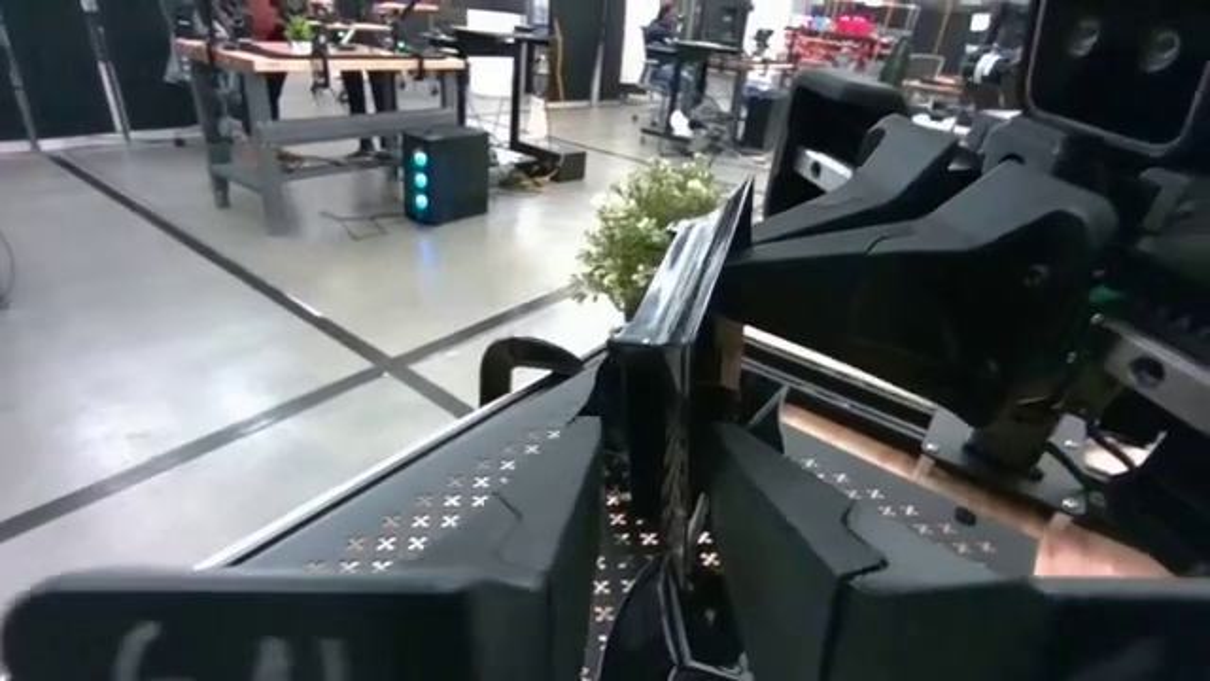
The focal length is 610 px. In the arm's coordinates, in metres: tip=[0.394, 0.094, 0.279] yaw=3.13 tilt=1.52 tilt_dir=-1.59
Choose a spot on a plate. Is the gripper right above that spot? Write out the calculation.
Plate: at (660, 409)
Where the gripper would land: (666, 452)
Offset right in the picture ≈ -0.004 m
Offset up in the picture ≈ -0.005 m (measured in the arm's xy plane; from this camera angle, the point appears above the landing spot)
Picture right, in the arm's axes = (cos(yaw), sin(yaw)) = (cos(3.13), sin(3.13)) = (-1.000, 0.012)
Picture up, in the arm's axes = (-sin(yaw), cos(yaw)) = (-0.012, -1.000)
Move = offset right * picture right + offset up * picture up = -0.004 * (-1.000, 0.012) + (-0.005) * (-0.012, -1.000) = (0.004, 0.005) m
Goal = tip + move = (0.394, 0.094) + (0.004, 0.005) = (0.398, 0.099) m
Distance to move = sqrt(0.004^2 + 0.005^2) = 0.006 m
Lined up (within 0.02 m)? 0.006 < 0.02, so yes
